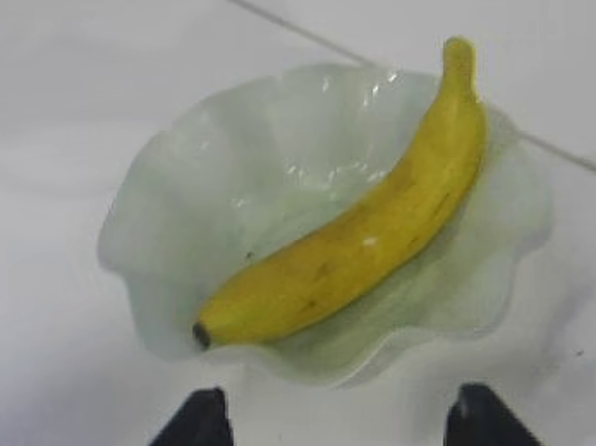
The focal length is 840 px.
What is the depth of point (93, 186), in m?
0.534
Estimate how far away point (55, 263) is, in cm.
49.1
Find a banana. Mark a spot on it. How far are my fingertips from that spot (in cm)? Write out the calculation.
Where the fingertips would meet: at (331, 411), depth ≈ 12.1 cm
Banana: at (323, 271), depth ≈ 41.3 cm
Forward = object depth - fingertip depth = 41.3 - 12.1 = 29.2 cm
Right of the fingertips ≈ -0.7 cm
Down from the fingertips ≈ -0.7 cm
Total distance = √(forward² + right² + down²) = √(29.2² + (-0.7)² + (-0.7)²) = 29.2 cm
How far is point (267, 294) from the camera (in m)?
0.398
